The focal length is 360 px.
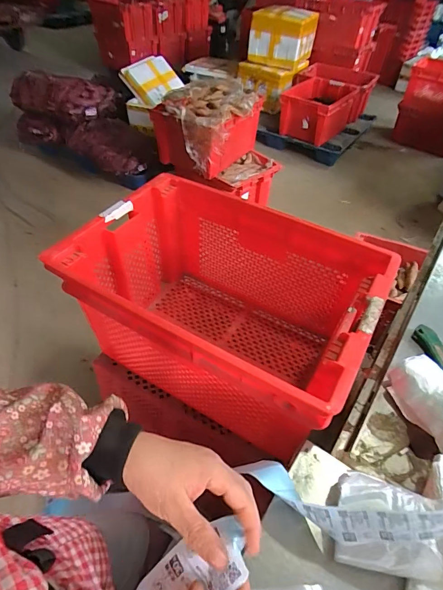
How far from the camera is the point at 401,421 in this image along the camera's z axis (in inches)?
24.20

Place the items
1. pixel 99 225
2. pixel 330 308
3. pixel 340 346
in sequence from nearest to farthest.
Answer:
pixel 340 346 < pixel 99 225 < pixel 330 308

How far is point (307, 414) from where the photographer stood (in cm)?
55.3

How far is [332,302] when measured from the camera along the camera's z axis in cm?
93.7

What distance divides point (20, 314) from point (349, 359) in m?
1.882

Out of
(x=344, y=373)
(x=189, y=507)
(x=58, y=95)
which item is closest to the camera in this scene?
(x=189, y=507)

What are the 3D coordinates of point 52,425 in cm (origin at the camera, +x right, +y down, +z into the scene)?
(-14.0, 10.8, 29.7)

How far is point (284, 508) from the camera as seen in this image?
0.513 meters

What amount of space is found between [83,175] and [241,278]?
1949mm

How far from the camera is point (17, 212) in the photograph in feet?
7.688

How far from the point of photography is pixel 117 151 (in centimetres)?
245.2

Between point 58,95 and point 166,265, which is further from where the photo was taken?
point 58,95

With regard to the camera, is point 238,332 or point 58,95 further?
point 58,95

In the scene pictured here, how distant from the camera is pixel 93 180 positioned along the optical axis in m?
2.543

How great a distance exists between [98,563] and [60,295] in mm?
1579

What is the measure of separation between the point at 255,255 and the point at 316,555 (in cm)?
67.9

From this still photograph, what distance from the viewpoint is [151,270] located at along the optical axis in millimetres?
1007

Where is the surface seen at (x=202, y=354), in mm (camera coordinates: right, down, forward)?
(-32, 99, 599)

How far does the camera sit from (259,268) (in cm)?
100.2

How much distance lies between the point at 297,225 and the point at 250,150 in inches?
79.84

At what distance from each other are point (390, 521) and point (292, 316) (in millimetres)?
667

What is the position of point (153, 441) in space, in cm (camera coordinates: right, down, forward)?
(-6.1, 13.0, 31.9)

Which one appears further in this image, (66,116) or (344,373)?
(66,116)
